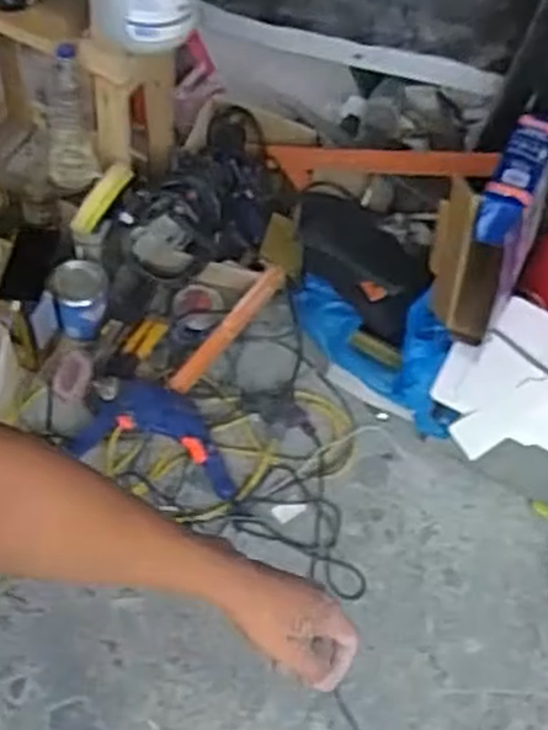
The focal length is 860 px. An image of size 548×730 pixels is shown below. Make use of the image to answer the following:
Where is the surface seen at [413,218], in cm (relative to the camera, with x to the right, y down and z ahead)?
(26.4, -27.7, 168.2)

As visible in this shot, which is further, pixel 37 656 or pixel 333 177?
pixel 333 177

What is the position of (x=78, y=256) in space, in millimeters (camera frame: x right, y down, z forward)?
(-366, -199, 1609)

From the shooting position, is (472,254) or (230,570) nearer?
(230,570)

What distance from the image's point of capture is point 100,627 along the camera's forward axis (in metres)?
1.435

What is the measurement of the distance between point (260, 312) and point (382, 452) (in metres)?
0.366

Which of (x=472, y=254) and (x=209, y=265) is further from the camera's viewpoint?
(x=209, y=265)

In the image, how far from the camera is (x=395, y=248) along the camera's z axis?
1.652 metres

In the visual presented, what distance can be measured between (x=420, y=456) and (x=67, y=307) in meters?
0.724

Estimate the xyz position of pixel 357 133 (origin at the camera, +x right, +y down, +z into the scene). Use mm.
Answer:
(193, -538, 2065)

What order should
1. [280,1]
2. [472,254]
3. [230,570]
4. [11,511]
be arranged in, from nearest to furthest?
[11,511] → [230,570] → [472,254] → [280,1]

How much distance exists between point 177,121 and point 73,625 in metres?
1.092

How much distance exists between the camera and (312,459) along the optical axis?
1624 millimetres

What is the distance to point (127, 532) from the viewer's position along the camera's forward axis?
1.706 ft

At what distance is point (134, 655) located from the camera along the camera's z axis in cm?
142.1

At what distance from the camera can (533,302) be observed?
155.0 centimetres

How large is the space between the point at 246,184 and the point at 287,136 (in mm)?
189

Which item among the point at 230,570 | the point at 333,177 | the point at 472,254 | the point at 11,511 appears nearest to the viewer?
the point at 11,511

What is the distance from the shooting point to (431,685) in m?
1.462

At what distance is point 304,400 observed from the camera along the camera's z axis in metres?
1.661

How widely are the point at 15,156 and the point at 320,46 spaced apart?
723mm

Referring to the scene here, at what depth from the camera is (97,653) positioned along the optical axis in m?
1.415

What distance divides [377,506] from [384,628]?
228 mm
